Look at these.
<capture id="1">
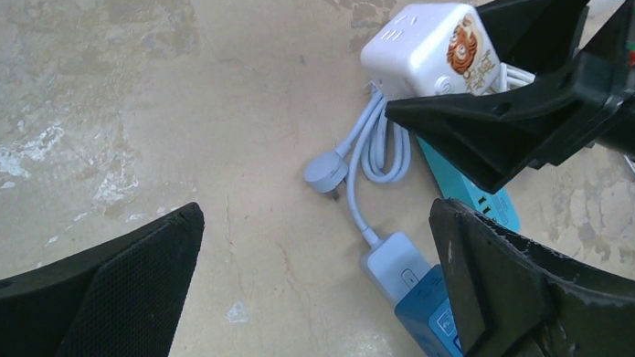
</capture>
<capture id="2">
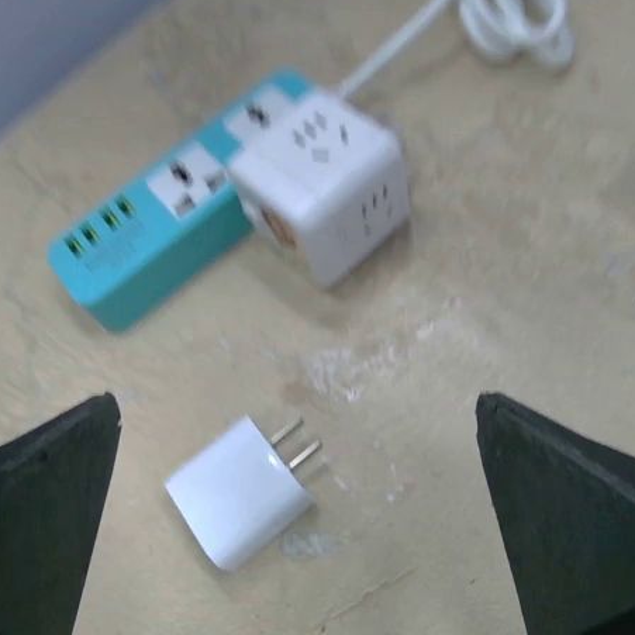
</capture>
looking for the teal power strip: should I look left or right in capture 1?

right

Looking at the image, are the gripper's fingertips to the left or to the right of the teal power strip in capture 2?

right

